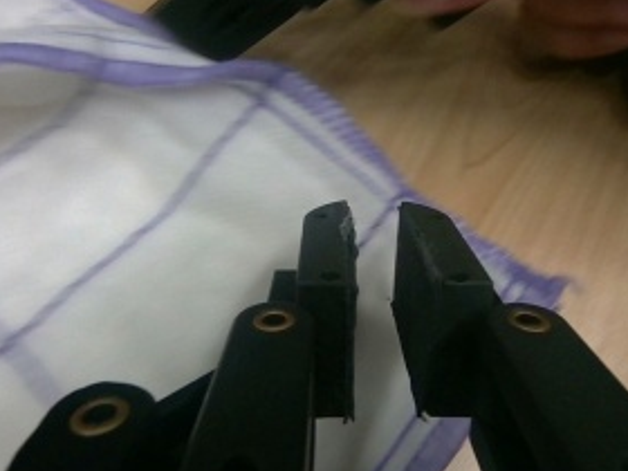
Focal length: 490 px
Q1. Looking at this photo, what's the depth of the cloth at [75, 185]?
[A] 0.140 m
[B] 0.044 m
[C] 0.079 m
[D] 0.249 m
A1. A

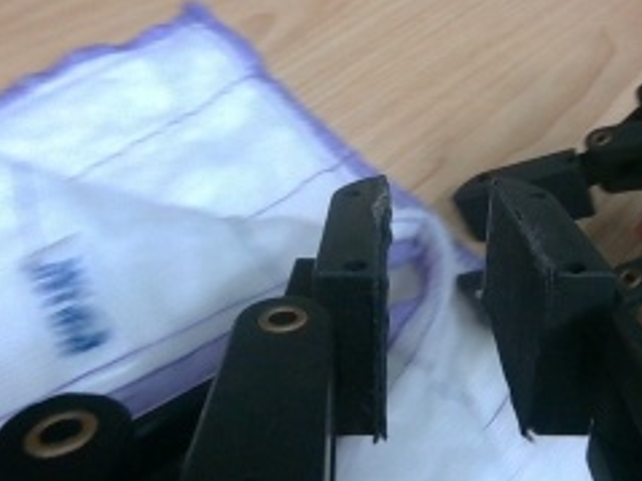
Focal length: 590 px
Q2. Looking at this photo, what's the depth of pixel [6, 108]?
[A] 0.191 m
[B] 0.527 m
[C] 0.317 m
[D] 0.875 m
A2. A

